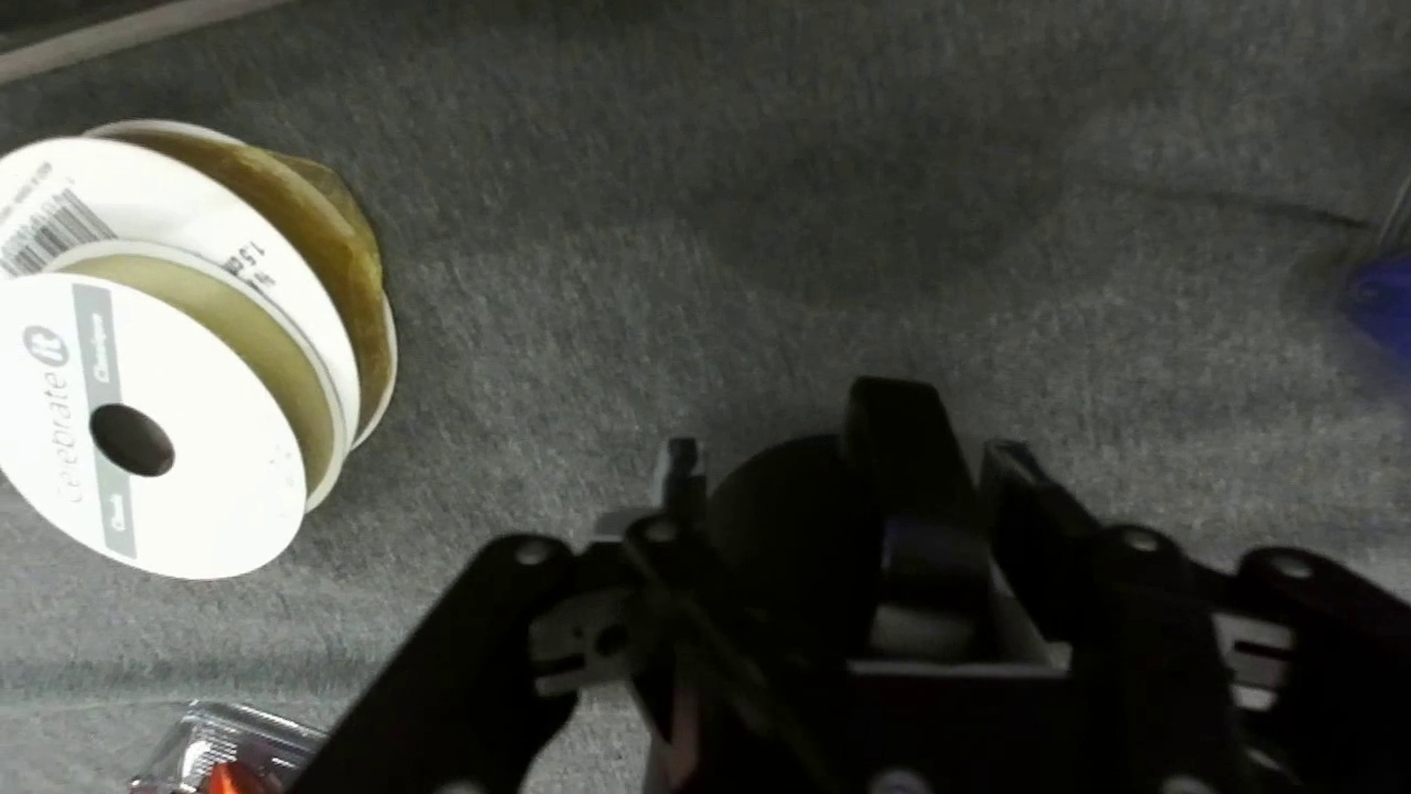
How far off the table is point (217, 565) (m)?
0.043 meters
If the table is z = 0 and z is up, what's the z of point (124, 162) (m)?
0.024 meters
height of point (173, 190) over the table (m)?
0.024 meters
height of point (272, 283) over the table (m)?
0.025 meters
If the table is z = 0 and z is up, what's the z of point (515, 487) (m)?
0.000 meters
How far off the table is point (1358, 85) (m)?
0.000 meters
